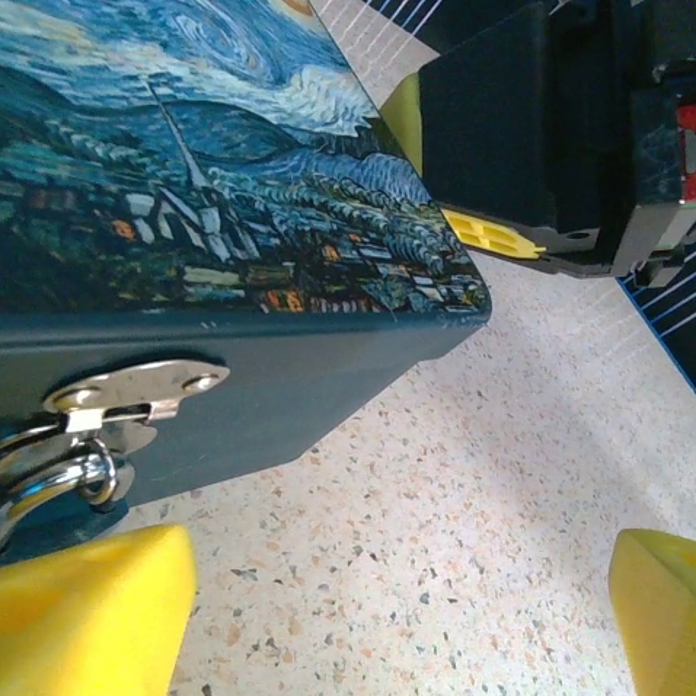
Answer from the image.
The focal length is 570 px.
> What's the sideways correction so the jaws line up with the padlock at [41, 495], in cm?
Best guess: 4.7 cm left.
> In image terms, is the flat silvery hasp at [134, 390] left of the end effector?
Yes.
